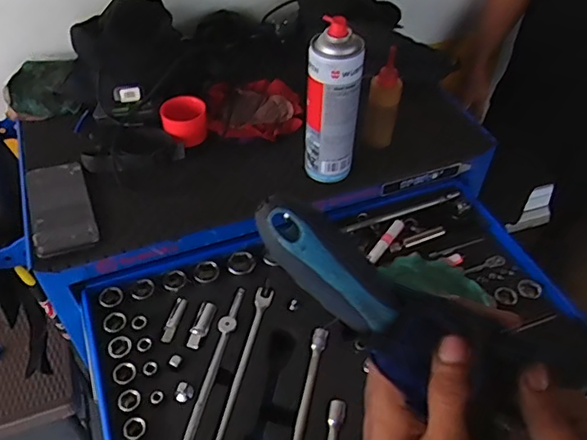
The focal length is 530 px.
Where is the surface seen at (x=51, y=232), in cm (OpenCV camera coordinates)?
(-30.4, 1.6, 65.7)

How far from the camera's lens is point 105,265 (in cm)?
67.4

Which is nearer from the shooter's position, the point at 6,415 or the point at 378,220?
the point at 378,220

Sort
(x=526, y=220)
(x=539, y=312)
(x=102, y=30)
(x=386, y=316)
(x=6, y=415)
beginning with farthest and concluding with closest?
(x=526, y=220) → (x=6, y=415) → (x=102, y=30) → (x=539, y=312) → (x=386, y=316)

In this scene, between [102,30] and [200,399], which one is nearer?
[200,399]

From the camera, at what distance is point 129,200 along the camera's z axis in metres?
0.716

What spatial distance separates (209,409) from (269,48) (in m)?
0.630

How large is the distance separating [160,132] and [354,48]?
32.2 cm

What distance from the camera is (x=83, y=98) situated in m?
0.851

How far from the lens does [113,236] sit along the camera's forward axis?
688 millimetres

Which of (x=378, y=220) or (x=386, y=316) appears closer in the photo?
(x=386, y=316)

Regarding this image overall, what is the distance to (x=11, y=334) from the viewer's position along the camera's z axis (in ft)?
3.918

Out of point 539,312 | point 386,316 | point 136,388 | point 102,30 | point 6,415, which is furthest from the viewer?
point 6,415

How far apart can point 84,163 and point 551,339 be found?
0.670 m

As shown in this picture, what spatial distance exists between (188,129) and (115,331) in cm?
30.9

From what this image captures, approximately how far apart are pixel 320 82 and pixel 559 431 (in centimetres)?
45.8

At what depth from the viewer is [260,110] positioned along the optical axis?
85.0 cm

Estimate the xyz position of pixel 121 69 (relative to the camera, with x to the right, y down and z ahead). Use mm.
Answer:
(-264, -232, 807)

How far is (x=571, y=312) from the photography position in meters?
0.711

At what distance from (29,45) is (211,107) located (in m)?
0.481

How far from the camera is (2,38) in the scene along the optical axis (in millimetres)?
1006

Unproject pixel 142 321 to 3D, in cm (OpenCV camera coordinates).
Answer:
(-19.2, 13.0, 67.0)

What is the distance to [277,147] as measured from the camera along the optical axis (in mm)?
821
